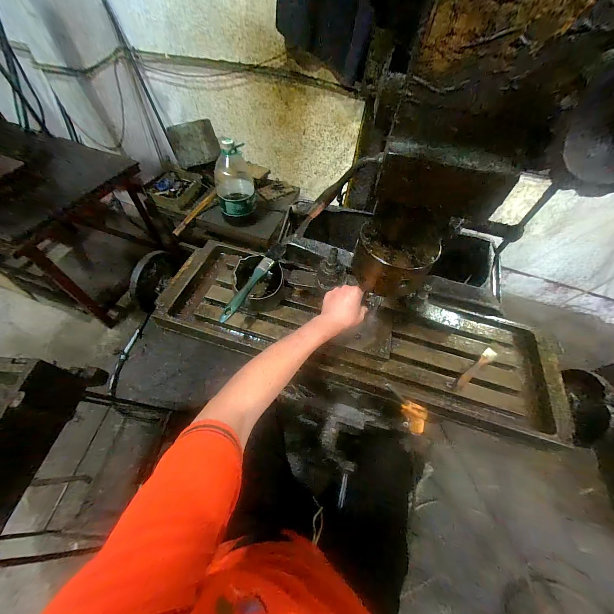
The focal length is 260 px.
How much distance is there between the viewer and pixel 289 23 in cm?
107.1

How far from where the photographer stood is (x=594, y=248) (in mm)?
1374

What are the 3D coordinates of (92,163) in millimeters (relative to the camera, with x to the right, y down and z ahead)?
(-936, -627, 1128)

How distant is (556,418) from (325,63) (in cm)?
151.1

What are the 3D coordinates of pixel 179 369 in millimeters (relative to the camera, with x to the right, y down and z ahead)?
(-715, 353, 1449)

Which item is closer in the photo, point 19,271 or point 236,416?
point 236,416

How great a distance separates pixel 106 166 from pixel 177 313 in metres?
1.102

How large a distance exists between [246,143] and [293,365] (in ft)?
5.464

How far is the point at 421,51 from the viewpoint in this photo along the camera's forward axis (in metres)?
0.197

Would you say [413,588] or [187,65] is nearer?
[413,588]

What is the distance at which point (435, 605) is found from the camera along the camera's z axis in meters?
1.005

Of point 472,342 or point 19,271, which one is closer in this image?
point 472,342

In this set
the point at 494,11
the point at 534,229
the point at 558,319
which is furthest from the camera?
the point at 558,319

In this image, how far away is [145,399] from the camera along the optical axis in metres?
1.355

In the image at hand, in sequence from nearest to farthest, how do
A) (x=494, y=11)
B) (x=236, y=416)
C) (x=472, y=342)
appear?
1. (x=494, y=11)
2. (x=236, y=416)
3. (x=472, y=342)

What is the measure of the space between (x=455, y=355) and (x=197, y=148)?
1515mm

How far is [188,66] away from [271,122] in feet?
1.606

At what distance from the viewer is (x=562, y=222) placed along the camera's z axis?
4.471 feet

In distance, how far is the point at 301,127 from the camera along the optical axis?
141.1 cm

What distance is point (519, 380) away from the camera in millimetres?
524

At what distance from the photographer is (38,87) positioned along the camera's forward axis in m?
1.676

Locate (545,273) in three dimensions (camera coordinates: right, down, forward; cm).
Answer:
(149.8, -21.2, 162.6)

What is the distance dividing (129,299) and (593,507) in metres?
2.446
